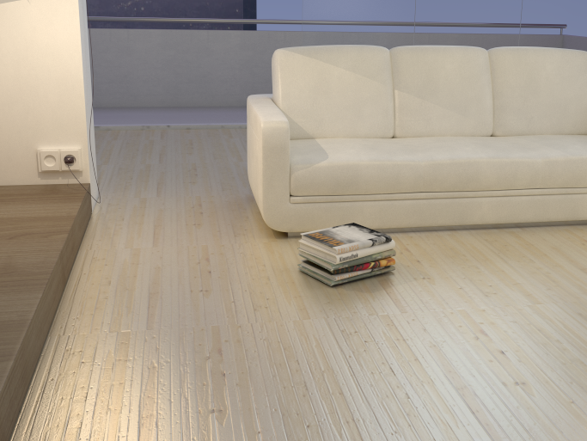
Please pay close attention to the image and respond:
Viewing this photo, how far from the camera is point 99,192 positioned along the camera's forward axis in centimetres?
406

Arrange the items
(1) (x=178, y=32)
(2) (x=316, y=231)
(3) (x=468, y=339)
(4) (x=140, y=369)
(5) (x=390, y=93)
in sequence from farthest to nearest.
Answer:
(1) (x=178, y=32)
(5) (x=390, y=93)
(2) (x=316, y=231)
(3) (x=468, y=339)
(4) (x=140, y=369)

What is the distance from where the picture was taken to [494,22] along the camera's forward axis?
6.69 m

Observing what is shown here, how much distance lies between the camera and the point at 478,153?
370cm

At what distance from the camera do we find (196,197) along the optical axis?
4.34 m

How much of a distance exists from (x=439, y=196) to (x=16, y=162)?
2.10 metres

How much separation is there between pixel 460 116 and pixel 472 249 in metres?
0.98

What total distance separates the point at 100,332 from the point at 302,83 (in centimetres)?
191

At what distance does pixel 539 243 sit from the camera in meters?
3.55

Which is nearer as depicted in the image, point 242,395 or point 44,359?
point 242,395

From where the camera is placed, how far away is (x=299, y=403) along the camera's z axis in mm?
2154

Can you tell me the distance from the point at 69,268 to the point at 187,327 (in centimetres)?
73

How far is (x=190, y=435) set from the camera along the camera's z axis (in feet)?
6.59

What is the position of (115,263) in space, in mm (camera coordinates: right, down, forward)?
(-748, 181, 3274)

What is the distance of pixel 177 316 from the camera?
8.98 ft

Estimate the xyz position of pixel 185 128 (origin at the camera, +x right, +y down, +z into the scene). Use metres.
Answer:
(-0.91, -0.78, 6.51)

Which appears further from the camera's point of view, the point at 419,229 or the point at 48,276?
the point at 419,229

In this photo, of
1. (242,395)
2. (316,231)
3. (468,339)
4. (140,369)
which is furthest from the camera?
(316,231)

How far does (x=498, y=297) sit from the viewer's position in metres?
2.90

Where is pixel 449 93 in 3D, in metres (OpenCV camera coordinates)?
(0.86, -0.70, 4.12)

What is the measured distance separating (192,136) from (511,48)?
2860mm

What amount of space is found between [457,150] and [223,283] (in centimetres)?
143

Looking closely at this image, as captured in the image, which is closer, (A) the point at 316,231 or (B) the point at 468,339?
(B) the point at 468,339
